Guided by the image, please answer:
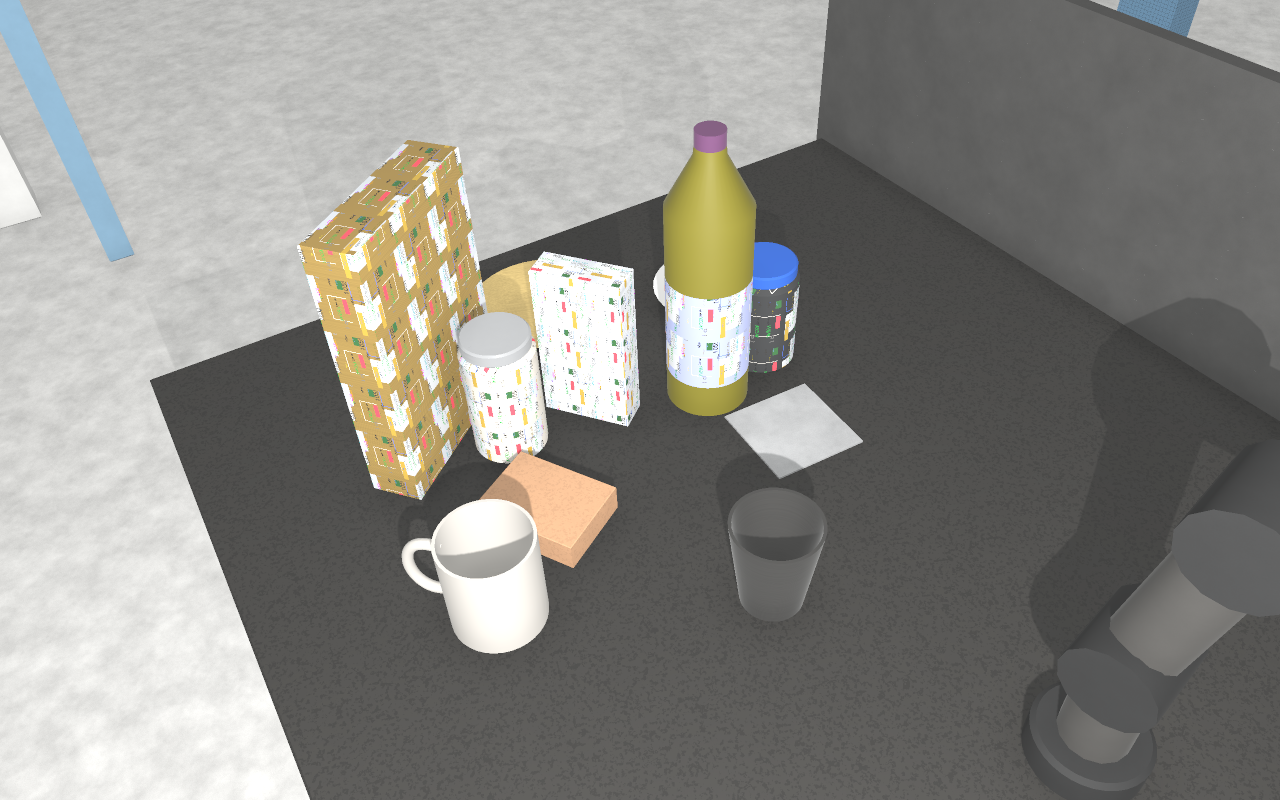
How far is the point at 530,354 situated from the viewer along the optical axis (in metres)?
0.955

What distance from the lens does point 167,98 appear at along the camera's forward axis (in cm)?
325.0

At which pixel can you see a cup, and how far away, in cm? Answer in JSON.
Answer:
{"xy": [776, 538], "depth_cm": 88.8}

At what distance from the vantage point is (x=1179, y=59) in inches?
38.39

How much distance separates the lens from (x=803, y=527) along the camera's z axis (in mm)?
865

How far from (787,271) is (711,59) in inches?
98.15

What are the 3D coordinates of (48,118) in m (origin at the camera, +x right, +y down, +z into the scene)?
(-1.356, -0.645, 2.294)

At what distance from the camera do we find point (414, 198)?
2.841 feet

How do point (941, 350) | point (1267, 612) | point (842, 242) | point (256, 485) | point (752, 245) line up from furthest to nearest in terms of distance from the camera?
point (842, 242) → point (941, 350) → point (256, 485) → point (752, 245) → point (1267, 612)

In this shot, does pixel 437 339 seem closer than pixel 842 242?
Yes

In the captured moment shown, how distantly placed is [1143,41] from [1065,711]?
26.44 inches

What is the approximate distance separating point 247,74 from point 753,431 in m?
2.952

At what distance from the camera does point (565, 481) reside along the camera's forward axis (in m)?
0.964

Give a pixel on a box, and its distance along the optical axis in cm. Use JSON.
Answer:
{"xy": [557, 504], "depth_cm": 94.3}

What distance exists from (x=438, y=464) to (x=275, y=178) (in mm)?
2127

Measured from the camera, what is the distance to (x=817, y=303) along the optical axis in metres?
1.205

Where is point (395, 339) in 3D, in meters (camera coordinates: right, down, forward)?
(-0.216, -0.053, 0.883)

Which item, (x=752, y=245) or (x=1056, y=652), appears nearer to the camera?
(x=1056, y=652)

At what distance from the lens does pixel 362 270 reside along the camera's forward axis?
0.811 m
